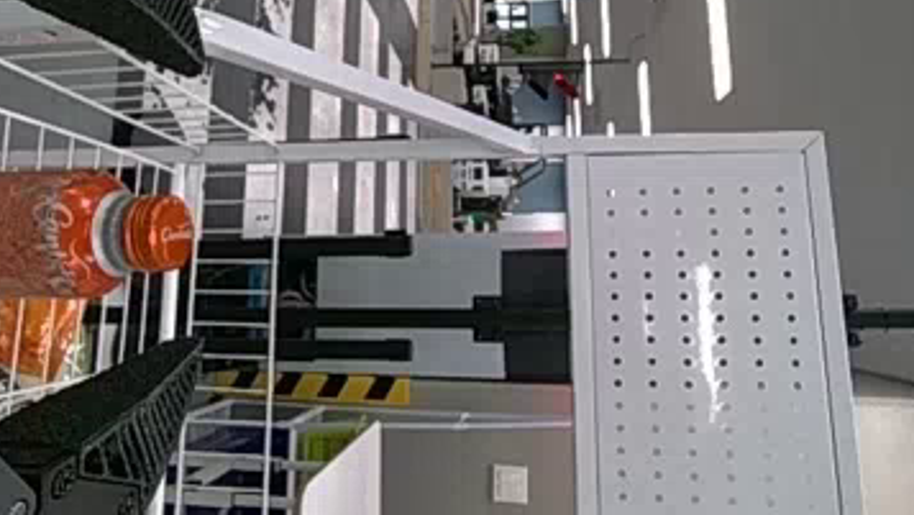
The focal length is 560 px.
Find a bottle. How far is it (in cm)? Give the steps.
Location: (60, 231)
Opposite edges: (75, 172), (75, 295)
Apparent size = 295 - 172 = 123 px
Physical size ≈ 5.8 cm
Distance = focal length · physical size / apparent size = 560 · 5.8 / 123 = 26.4 cm
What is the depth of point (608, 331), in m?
0.416
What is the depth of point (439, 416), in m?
2.015
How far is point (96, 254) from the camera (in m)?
0.251
